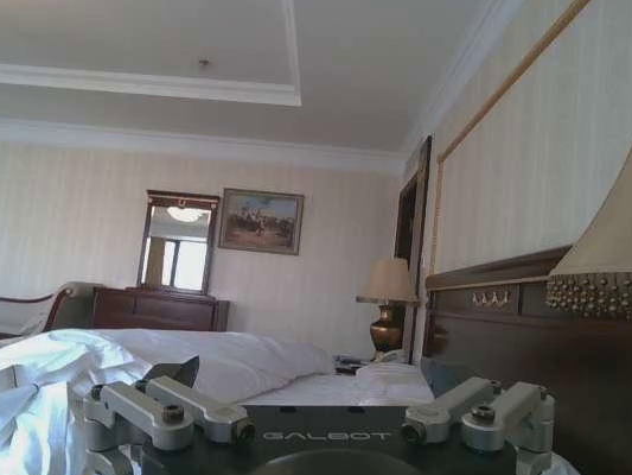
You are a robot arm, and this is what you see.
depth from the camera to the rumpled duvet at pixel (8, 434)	2.8 feet.
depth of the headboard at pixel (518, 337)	4.9 feet.
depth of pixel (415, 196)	12.3 feet.
